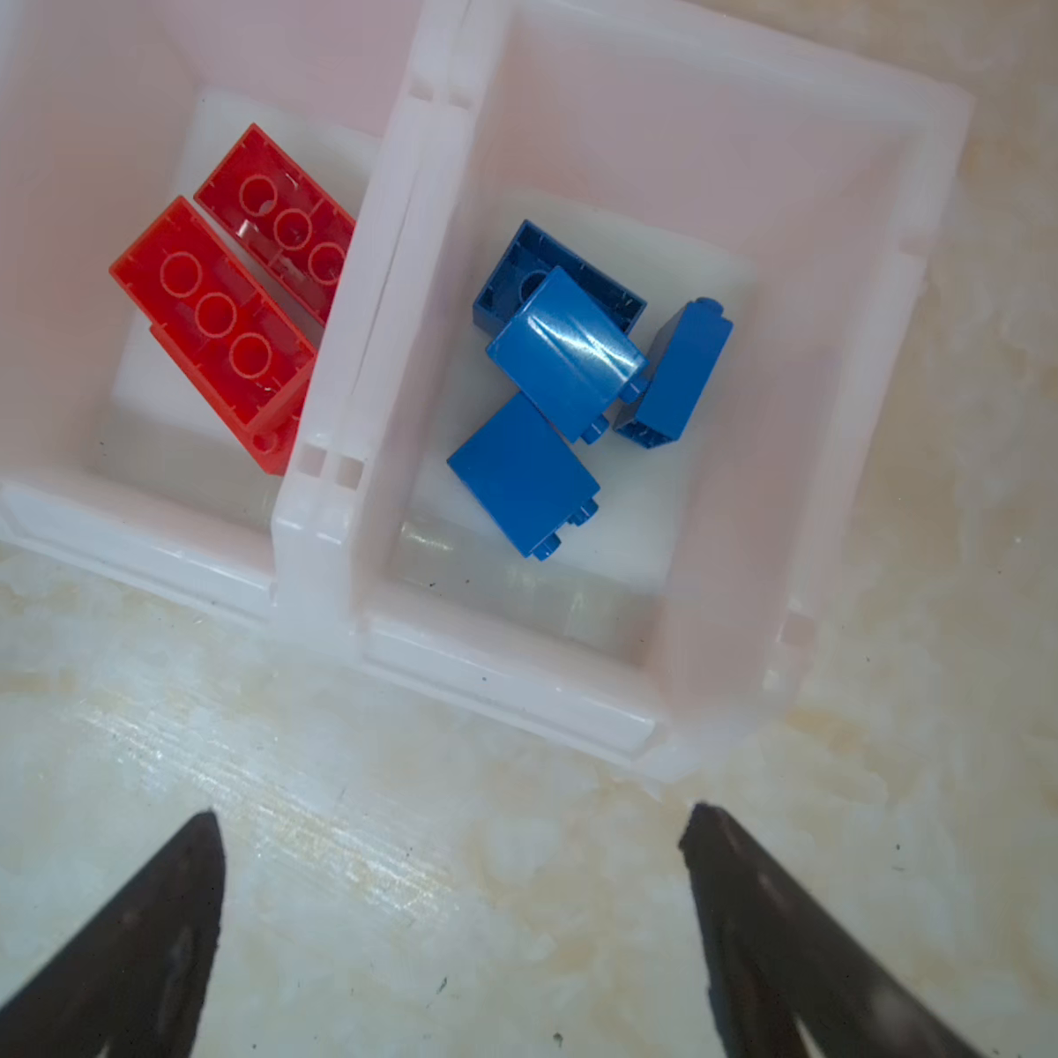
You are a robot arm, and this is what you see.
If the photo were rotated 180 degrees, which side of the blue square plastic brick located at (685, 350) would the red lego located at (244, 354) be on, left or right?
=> Right.
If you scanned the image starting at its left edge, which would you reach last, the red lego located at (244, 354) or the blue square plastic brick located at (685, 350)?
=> The blue square plastic brick.
